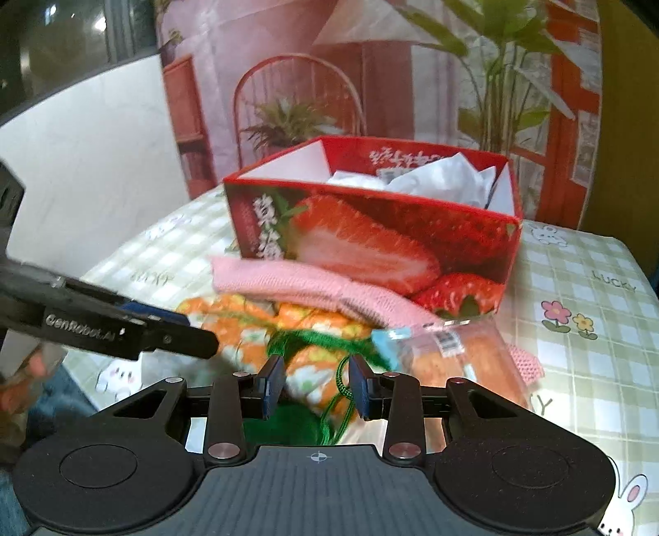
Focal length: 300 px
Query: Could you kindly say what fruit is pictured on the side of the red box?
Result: Strawberries
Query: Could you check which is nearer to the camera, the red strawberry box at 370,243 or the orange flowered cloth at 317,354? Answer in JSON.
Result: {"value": "orange flowered cloth"}
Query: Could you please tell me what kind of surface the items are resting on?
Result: A table with a green-and-white checked cover
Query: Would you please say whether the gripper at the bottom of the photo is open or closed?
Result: The gripper is open, with a gap between its two jaws.
